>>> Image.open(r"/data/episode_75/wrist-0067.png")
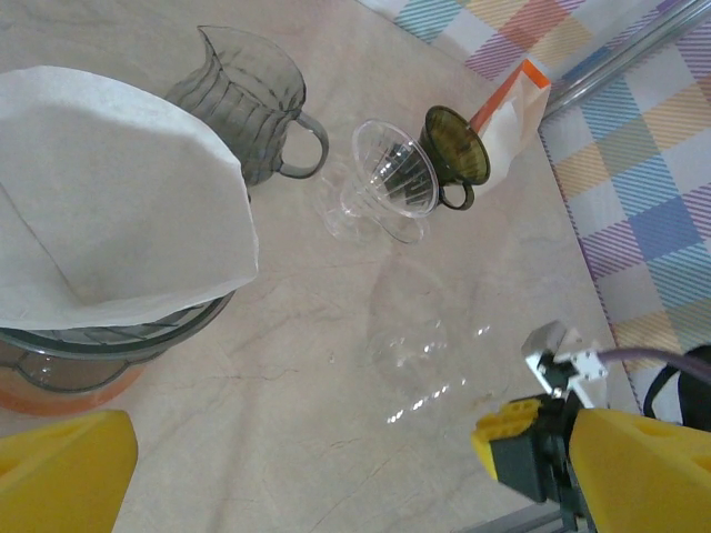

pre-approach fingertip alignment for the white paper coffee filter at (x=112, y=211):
99 millimetres left; 14 millimetres up.
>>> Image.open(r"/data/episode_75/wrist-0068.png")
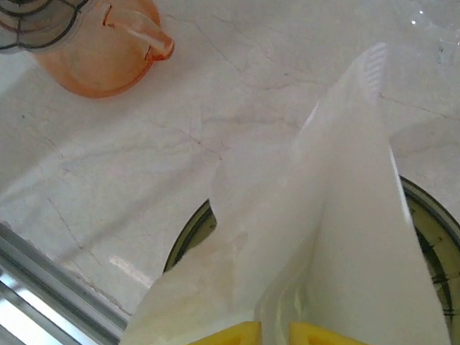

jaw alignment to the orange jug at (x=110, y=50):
114 millimetres left; 51 millimetres up.
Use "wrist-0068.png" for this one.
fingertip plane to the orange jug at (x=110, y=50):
218 millimetres.
